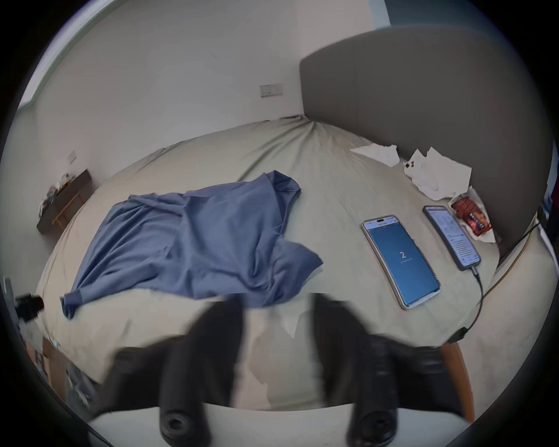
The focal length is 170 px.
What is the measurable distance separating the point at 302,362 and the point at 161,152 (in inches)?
57.56

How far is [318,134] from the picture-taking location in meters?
0.673

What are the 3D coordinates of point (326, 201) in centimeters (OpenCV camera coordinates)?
(9.1, -4.4, 31.1)

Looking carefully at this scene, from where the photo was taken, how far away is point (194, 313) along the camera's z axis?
176 millimetres

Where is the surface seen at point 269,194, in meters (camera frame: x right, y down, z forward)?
(-0.018, -0.052, 0.290)

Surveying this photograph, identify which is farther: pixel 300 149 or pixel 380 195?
pixel 300 149

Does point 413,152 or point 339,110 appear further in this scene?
point 339,110

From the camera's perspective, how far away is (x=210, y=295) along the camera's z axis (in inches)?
7.55

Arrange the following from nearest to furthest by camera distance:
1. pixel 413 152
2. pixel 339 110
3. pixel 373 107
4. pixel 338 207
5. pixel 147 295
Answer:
1. pixel 147 295
2. pixel 338 207
3. pixel 413 152
4. pixel 373 107
5. pixel 339 110

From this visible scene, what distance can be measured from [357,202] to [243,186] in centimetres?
22.7

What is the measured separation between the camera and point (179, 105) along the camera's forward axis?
91.3 centimetres

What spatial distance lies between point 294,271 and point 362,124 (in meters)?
0.722

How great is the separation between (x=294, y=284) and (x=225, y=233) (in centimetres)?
13.1

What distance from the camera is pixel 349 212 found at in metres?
0.281

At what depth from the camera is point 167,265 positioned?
0.207m

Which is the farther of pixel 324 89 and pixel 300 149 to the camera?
pixel 324 89

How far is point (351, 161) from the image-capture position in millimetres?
436

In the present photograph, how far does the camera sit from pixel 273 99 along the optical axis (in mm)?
1077

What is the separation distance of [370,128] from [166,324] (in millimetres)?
837

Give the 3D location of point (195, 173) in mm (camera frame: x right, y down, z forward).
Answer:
(-290, -175, 508)

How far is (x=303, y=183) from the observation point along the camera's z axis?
1.204 ft

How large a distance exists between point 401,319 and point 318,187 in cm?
29.2

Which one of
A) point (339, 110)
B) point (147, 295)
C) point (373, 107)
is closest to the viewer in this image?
point (147, 295)
